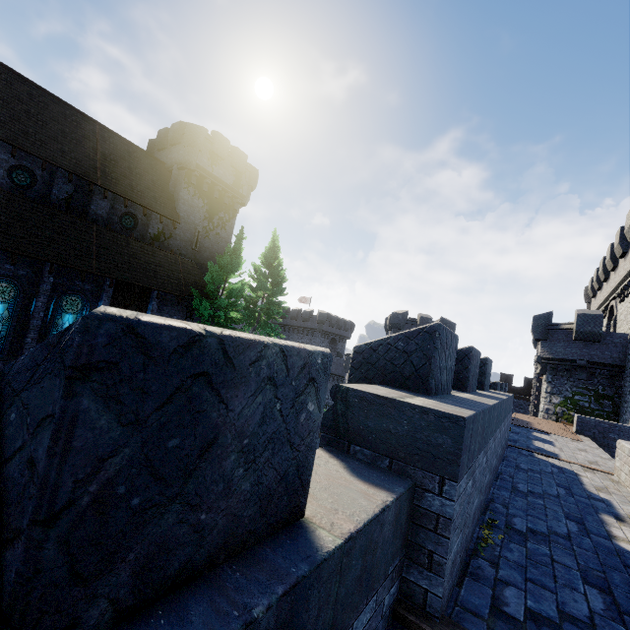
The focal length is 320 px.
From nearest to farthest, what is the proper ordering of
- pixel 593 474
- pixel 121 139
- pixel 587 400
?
pixel 593 474
pixel 587 400
pixel 121 139

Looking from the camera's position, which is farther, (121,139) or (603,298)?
(603,298)

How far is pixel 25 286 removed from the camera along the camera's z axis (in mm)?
16562

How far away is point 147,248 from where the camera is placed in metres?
22.7

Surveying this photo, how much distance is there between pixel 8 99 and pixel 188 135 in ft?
35.4

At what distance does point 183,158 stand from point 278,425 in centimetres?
2988

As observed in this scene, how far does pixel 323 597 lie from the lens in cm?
154

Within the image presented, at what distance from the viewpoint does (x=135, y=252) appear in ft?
71.3

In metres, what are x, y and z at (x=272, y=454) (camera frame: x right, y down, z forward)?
(-0.21, 0.69, 1.56)

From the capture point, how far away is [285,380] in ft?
5.21

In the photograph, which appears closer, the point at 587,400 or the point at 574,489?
the point at 574,489

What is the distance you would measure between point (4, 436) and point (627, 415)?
1044 inches

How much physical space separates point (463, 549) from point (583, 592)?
140 cm

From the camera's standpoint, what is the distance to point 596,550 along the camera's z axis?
434 centimetres

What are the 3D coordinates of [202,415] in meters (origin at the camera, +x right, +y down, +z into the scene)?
(-0.43, 0.38, 1.20)

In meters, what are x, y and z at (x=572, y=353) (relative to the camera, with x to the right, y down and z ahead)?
(17.77, 2.68, 21.75)

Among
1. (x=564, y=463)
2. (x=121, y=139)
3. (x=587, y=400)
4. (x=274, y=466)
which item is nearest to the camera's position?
(x=274, y=466)

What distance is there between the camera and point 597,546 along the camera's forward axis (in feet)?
14.8

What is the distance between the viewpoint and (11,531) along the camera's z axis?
2.88 feet

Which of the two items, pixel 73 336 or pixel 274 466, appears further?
pixel 274 466

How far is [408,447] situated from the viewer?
2.86 metres

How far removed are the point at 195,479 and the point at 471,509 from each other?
11.9 ft

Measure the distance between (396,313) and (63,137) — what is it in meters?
31.4
